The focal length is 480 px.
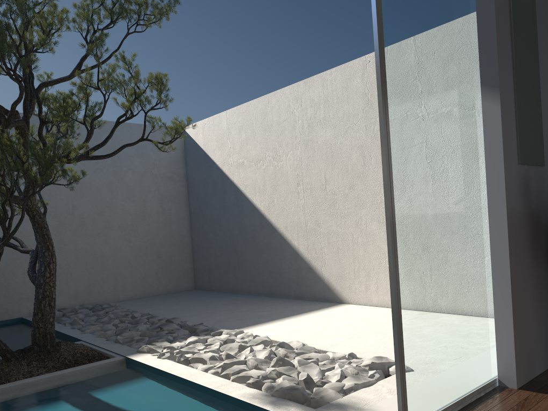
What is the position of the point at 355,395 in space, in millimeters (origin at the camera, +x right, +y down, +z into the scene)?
(454, 1054, 2580)

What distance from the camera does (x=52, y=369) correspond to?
358cm

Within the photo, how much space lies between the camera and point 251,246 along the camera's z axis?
690 centimetres

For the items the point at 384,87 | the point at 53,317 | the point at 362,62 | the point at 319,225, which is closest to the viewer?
the point at 384,87

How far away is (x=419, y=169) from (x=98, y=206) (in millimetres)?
5919

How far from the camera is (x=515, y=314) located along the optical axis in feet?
8.33

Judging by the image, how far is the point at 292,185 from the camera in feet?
20.4

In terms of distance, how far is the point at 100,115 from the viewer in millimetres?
3294

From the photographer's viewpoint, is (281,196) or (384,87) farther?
(281,196)

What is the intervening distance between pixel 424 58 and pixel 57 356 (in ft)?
11.0

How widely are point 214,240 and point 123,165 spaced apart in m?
1.81

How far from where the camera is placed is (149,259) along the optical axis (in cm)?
760

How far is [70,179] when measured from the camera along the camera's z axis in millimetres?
3311

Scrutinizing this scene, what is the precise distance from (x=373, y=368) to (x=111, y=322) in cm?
341

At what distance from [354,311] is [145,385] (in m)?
2.56

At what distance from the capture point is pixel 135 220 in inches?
295

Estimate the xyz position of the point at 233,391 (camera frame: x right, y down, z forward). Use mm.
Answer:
(-244, 1114, 2784)

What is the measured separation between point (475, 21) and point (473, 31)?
0.07m

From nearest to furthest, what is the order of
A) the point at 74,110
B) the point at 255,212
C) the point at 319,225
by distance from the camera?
1. the point at 74,110
2. the point at 319,225
3. the point at 255,212

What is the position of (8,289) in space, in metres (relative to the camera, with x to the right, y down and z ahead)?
(-3.51, 1.11, 6.24)

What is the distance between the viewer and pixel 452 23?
2.51 metres

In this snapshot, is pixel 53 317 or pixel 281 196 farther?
pixel 281 196

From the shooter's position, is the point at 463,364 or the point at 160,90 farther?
the point at 160,90
